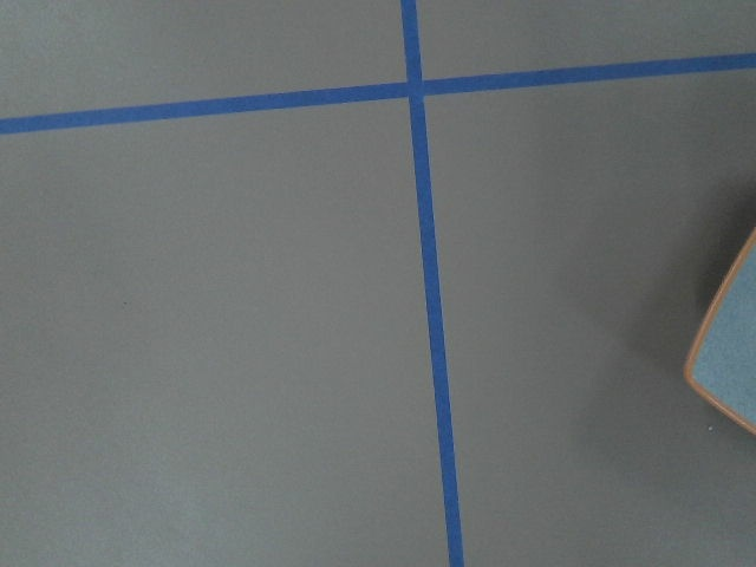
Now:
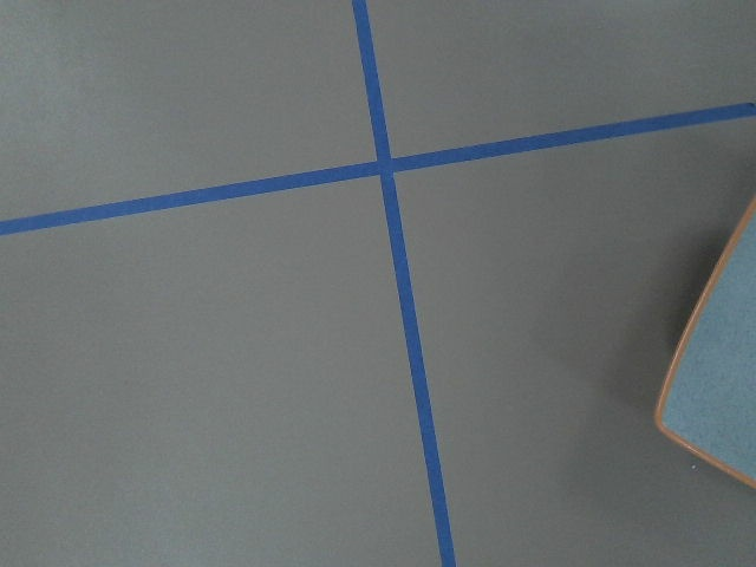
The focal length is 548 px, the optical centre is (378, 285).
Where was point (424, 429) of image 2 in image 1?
[437, 371]
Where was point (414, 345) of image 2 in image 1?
[432, 284]
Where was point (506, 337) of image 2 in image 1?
[529, 281]
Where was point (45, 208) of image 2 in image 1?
[43, 110]
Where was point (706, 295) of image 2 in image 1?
[750, 246]
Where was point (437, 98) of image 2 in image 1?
[477, 18]
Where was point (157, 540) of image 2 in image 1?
[151, 469]
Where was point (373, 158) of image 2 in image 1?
[403, 79]
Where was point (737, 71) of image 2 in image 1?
out of view
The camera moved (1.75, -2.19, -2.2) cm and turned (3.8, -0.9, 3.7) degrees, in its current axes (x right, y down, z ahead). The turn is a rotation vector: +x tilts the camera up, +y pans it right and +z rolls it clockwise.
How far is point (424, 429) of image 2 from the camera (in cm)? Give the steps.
Same point in image 1: (437, 371)
Lens distortion: small
Corrected for the turn = (437, 371) rotated by (-3.8, 0.9, -3.7) degrees = (453, 405)
Parallax in x = 453 − 424 = 29 px
Pixels from centre = 453 − 378 = 75 px
Depth = (focal length × move right − pixels from centre × move ahead) / parallax = (548 × 1.75 − 75 × (-2.2)) / 29 = (959 − (-165)) / 29 = 1124 / 29 = 38.8 cm
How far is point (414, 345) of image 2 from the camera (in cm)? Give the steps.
Same point in image 1: (432, 284)
Lens distortion: small
Corrected for the turn = (432, 284) rotated by (-3.8, 0.9, -3.7) degrees = (442, 317)
Parallax in x = 442 − 414 = 28 px
Pixels from centre = 442 − 378 = 64 px
Depth = (focal length × move right − pixels from centre × move ahead) / parallax = (548 × 1.75 − 64 × (-2.2)) / 28 = (959 − (-140.8)) / 28 = 1099.8 / 28 = 39.3 cm
